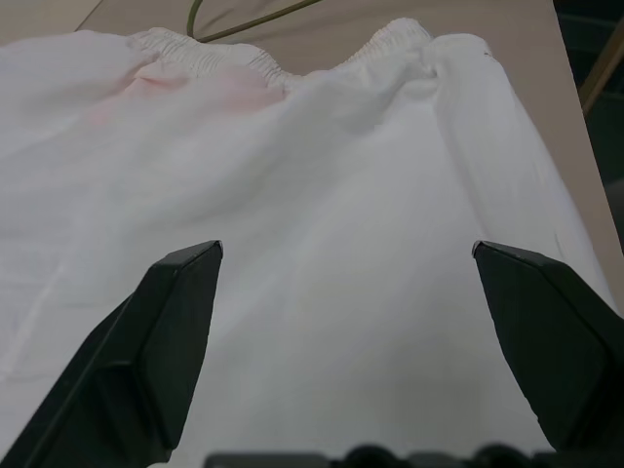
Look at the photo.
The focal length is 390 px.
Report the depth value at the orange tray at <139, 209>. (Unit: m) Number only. Not in frame.
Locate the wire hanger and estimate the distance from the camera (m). Wire hanger not visible.
